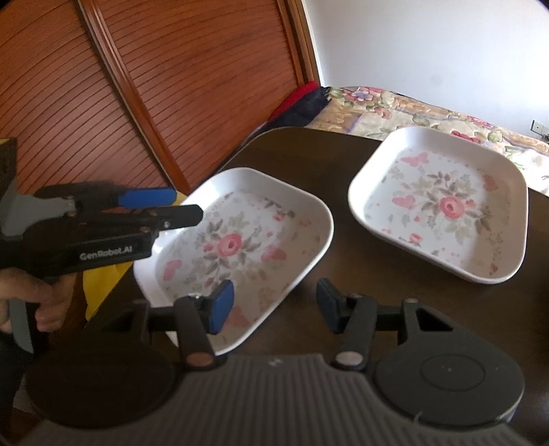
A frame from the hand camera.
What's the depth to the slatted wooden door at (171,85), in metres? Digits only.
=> 0.592
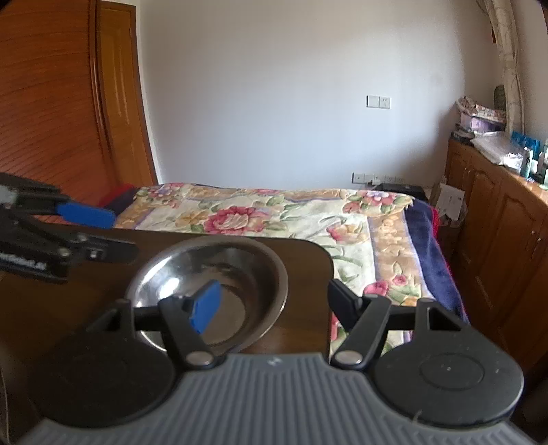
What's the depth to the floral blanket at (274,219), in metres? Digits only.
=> 1.061
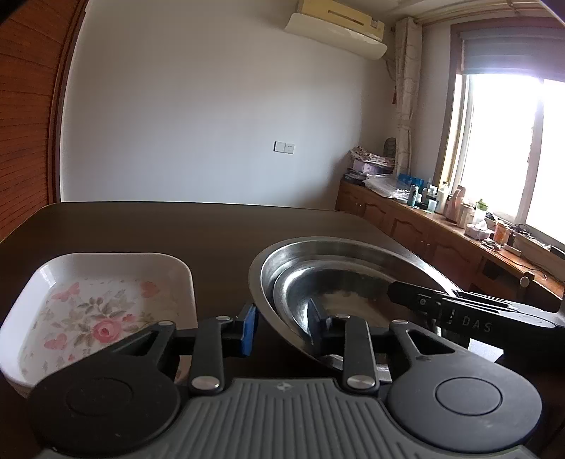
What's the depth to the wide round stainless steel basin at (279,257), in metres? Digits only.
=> 0.191
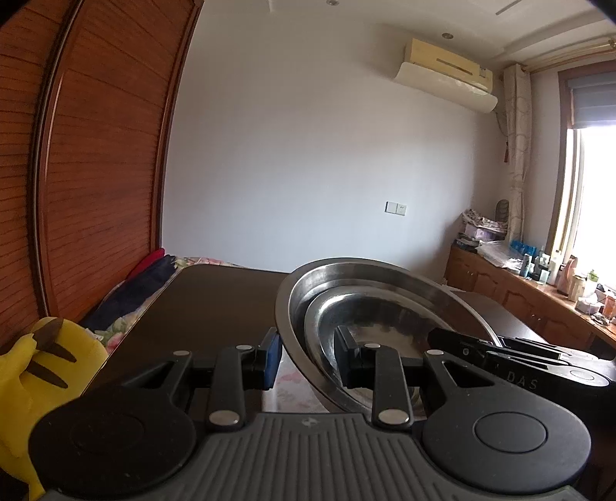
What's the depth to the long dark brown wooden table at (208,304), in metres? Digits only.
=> 0.398
